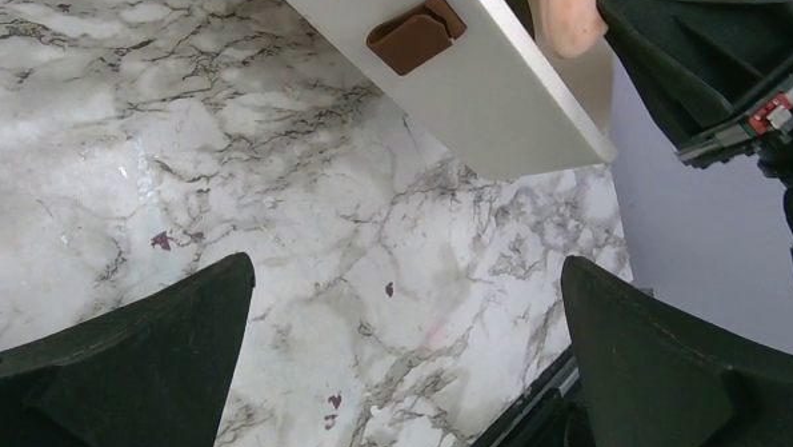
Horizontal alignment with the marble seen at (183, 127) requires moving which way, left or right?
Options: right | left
left

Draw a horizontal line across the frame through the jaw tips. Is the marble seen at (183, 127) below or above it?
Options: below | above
above

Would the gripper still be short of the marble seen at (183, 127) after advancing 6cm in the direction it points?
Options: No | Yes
Yes

